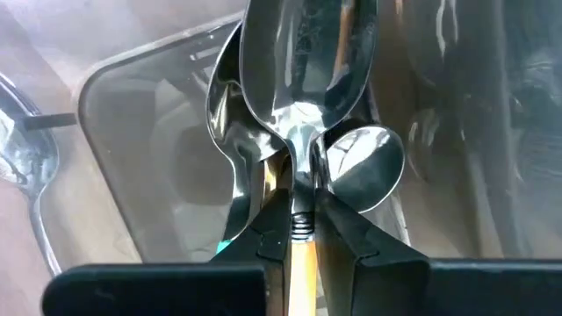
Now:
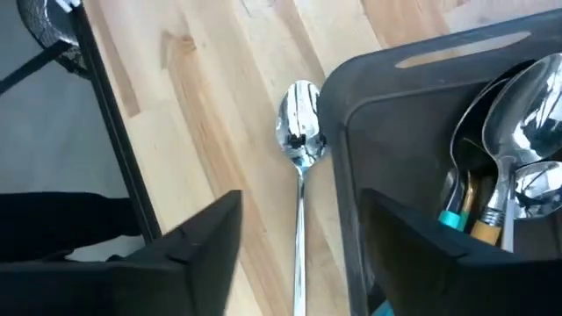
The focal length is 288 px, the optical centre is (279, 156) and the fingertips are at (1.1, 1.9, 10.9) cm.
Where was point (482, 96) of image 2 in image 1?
[228, 41]
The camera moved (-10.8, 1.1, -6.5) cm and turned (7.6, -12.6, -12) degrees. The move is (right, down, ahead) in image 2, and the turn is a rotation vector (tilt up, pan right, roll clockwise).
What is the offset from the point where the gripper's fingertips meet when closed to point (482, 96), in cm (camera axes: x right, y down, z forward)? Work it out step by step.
Same point in image 1: (228, 41)
Lens distortion: small
Without the rotation = (228, 41) rotated by (-7.6, 12.6, 12) degrees = (312, 83)
Parallax in x = 312 - 482 = -170 px
Pixels from centre = 312 - 279 = 33 px
Depth = (focal length * move right - pixels from centre * move ahead) / parallax = (288 * (-10.8) - 33 * (-6.5)) / (-170) = (-3110.4 - (-214.5)) / (-170) = -2895.9 / (-170) = 17.0 cm
Right of the camera ~ 12.1 cm
Down from the camera ~ -3.6 cm
Offset = (right, down, depth) - fingertips = (12.1, -3.6, 17.0) - (1.1, 1.9, 10.9) = (11.0, -5.5, 6.1) cm
If I closed now, would that point be between the fingertips? no
